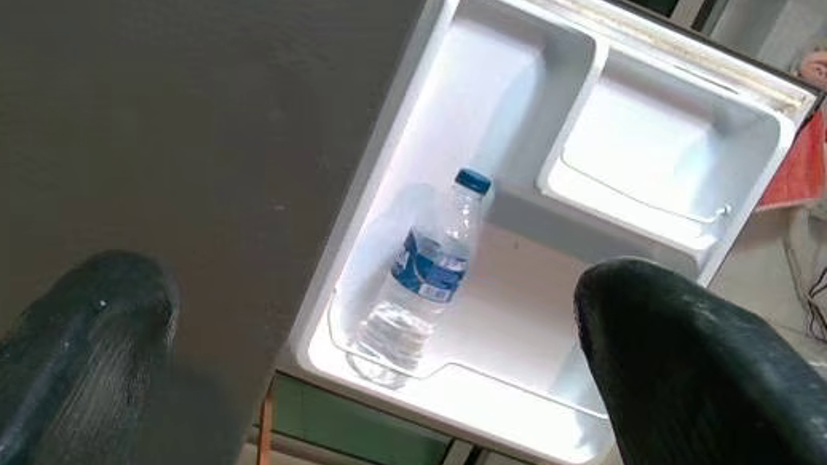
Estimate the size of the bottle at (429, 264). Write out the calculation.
Physical size ≈ 21.5 cm
Edge pixels: (371, 379), (476, 173)
Size in the image = sqrt((476 - 371)^2 + (379 - 173)^2) = 231 px
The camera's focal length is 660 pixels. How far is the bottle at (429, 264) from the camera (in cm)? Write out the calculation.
Depth = focal length * physical size / size in the image = 660 * 21.5 / 231 = 61.4 cm
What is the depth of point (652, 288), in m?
0.085
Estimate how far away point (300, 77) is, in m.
0.224
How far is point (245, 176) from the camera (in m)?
0.232
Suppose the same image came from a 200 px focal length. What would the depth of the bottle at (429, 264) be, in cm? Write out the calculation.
Depth = focal length * physical size / size in the image = 200 * 21.5 / 231 = 18.6 cm
